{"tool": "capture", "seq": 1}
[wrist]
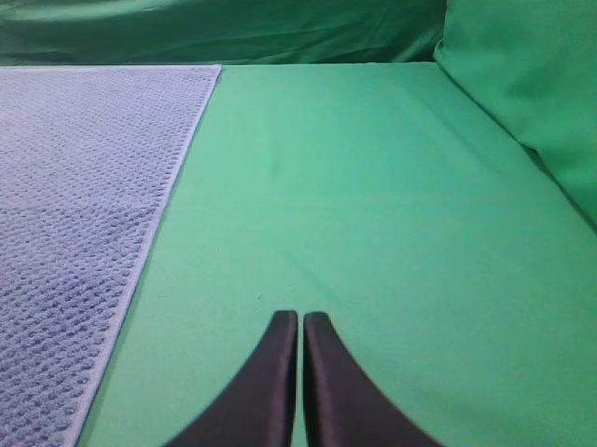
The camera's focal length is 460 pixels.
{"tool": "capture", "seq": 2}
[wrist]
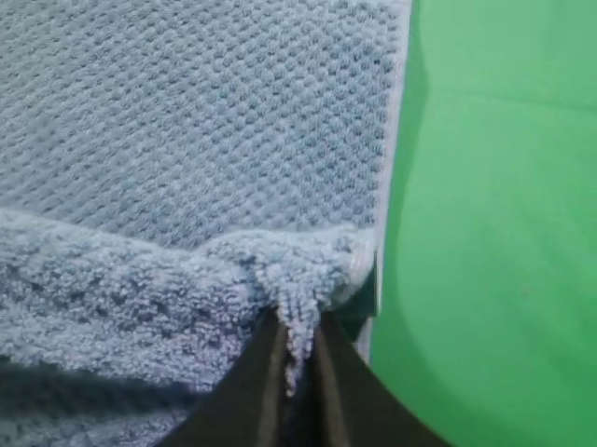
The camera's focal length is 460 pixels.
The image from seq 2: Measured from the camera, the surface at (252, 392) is 7.9 cm away.
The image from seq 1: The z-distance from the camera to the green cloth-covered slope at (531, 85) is 44.8 cm.
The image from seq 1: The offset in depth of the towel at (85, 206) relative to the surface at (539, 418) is 15.1 cm.
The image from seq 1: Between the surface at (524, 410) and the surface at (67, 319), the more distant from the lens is the surface at (67, 319).
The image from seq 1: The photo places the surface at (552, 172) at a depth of 40.8 cm.
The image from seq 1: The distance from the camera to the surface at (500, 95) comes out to 49.9 cm.
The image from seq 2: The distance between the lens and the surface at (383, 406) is 7.6 cm.
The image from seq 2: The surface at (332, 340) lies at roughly 9.8 cm from the camera.
